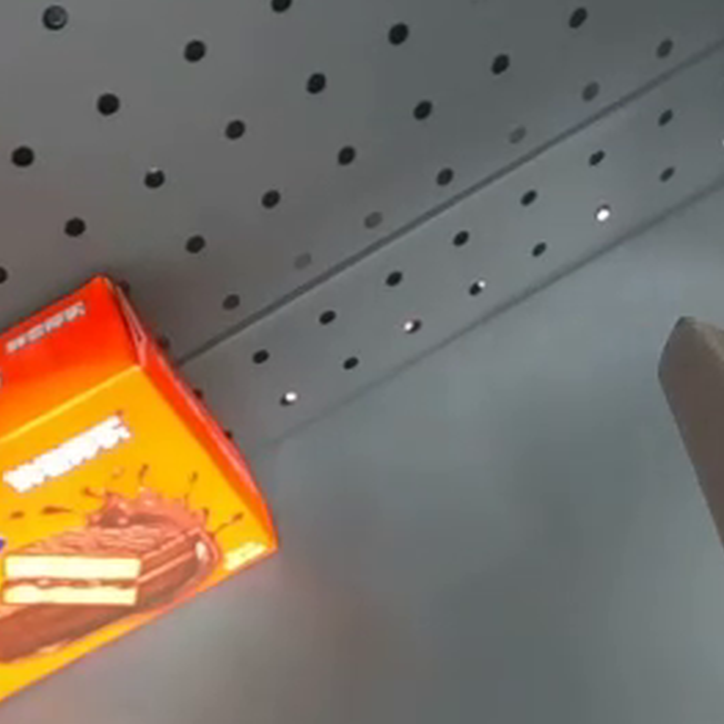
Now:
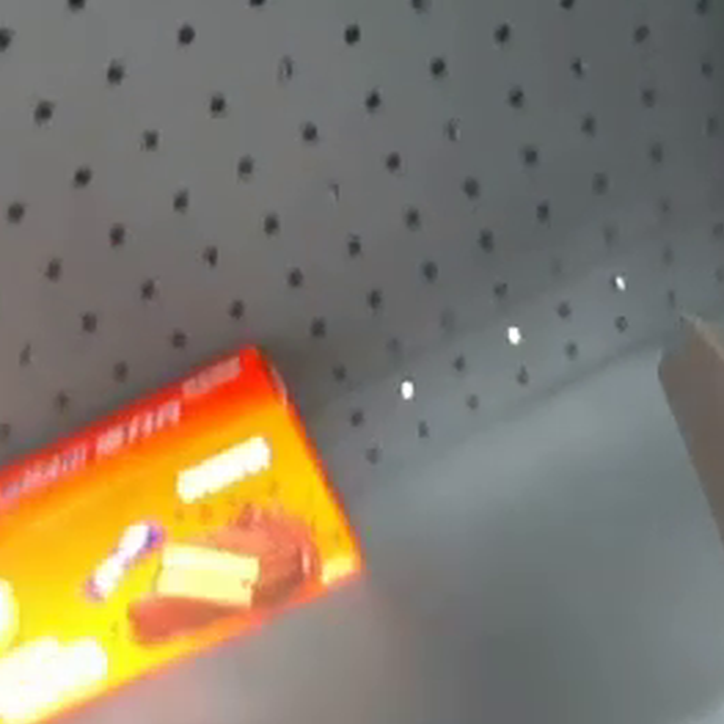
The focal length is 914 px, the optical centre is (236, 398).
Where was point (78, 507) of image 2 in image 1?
out of view
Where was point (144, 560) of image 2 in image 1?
out of view
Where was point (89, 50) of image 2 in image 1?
out of view
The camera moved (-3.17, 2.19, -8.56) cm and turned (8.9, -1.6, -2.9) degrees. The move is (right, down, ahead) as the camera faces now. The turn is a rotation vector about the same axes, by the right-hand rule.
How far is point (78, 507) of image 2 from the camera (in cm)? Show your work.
Match in image 1: out of view, so can't triangulate
Depth ≈ 28.4 cm
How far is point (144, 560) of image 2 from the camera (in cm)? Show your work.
Match in image 1: out of view, so can't triangulate
Depth ≈ 30.7 cm
